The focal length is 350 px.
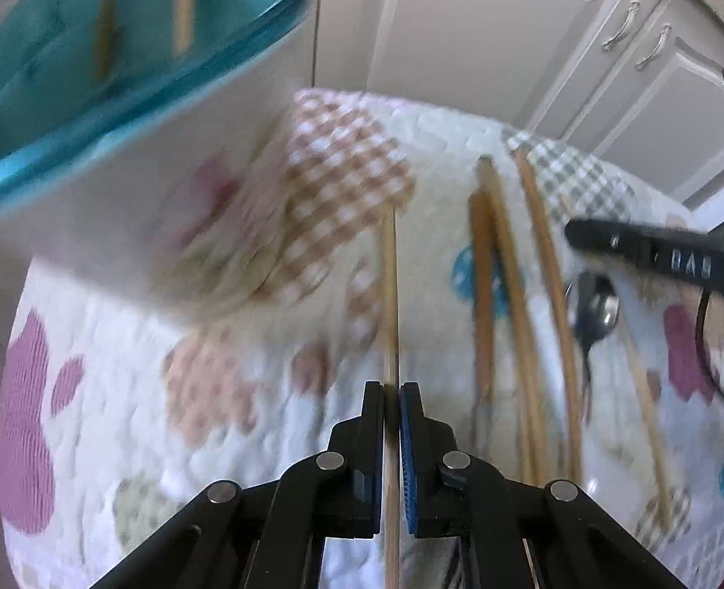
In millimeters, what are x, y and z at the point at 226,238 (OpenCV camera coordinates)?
(-40, -17, 97)

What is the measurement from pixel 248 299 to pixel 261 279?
1.1 cm

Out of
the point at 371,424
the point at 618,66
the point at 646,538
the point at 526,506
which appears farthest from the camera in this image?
the point at 618,66

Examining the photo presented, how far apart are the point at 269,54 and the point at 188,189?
0.033 m

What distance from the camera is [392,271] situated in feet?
0.545

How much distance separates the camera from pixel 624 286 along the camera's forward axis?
0.602ft

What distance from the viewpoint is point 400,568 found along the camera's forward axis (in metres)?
0.114

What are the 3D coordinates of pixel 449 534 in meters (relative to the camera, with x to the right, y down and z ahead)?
(0.018, 0.053, 0.062)

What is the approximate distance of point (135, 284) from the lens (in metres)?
0.086

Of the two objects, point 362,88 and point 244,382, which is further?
point 362,88

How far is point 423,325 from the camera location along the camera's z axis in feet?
0.517

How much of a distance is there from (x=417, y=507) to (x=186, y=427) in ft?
0.357

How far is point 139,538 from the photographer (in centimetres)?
10.4

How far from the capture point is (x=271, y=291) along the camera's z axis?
0.511 ft

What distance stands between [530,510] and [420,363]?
9.4cm

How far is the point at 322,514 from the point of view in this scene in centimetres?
6.4

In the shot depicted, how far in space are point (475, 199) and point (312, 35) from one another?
41.3 cm

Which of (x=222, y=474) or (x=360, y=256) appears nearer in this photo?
(x=222, y=474)

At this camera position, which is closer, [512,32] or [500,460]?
[500,460]

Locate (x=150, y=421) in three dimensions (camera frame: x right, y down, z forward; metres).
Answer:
(-0.095, 0.054, 0.127)

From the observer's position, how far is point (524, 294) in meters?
0.166

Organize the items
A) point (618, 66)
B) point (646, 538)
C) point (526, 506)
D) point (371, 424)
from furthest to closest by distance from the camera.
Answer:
point (618, 66)
point (646, 538)
point (371, 424)
point (526, 506)

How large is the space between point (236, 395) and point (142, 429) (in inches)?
1.97
